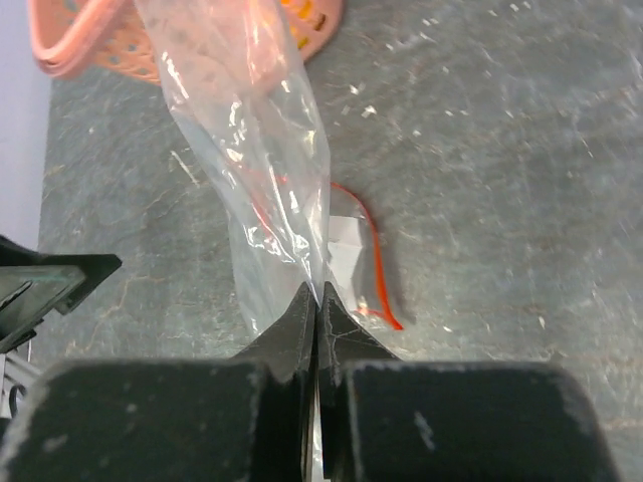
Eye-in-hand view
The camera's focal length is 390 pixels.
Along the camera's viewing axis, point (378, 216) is 307 millimeters out.
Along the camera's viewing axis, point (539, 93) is 249 millimeters out.
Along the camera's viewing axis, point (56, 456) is 30 millimeters out.
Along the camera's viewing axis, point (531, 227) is 248 millimeters out.
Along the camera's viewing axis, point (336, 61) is 335 millimeters out.
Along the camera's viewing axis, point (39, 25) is 271 millimeters out.
